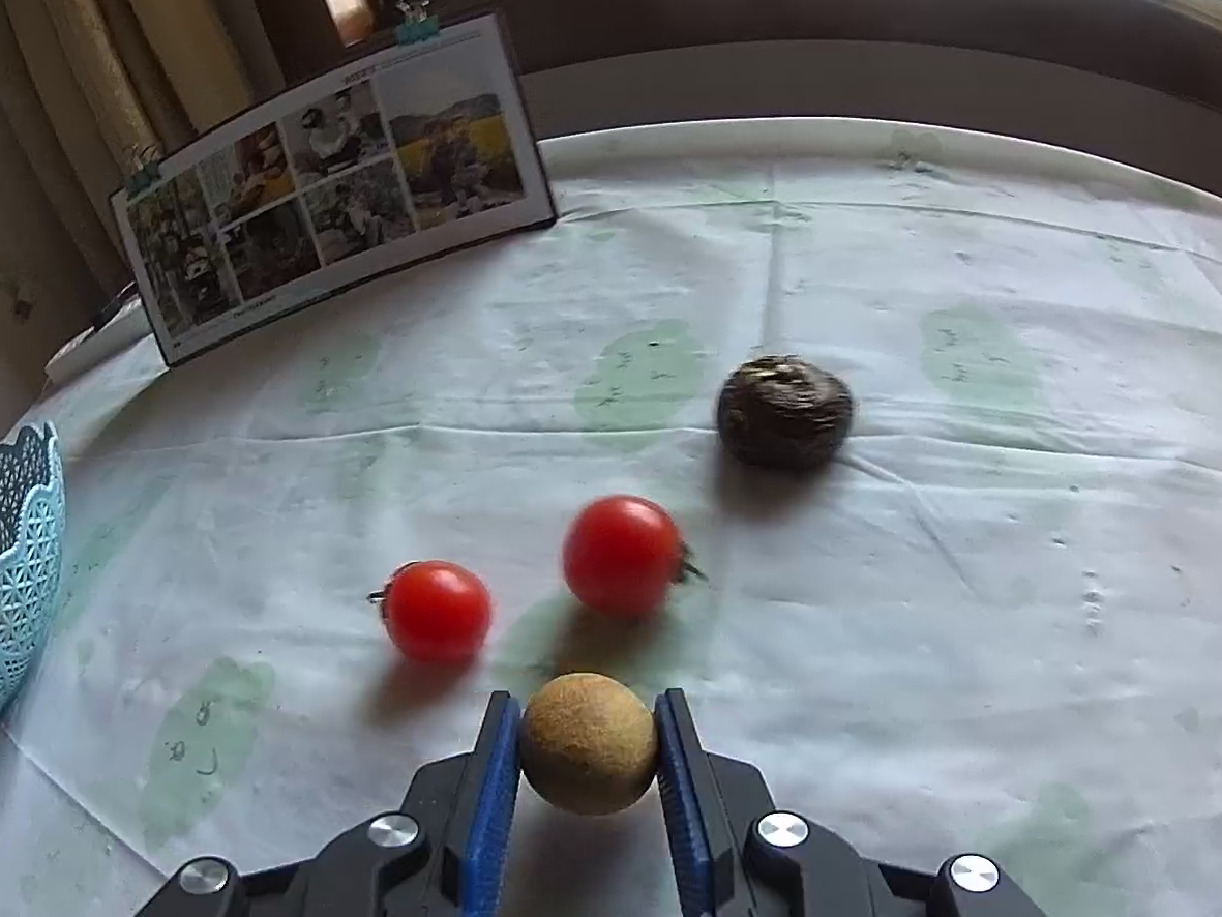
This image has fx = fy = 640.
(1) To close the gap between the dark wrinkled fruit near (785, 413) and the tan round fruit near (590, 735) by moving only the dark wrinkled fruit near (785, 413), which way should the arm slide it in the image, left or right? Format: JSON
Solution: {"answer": "left"}
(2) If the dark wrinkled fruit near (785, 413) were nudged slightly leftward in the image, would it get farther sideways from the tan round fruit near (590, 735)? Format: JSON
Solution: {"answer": "no"}
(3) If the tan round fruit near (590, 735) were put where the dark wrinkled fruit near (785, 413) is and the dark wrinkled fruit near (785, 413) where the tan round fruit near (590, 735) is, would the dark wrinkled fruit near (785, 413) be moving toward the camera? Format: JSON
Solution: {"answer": "yes"}
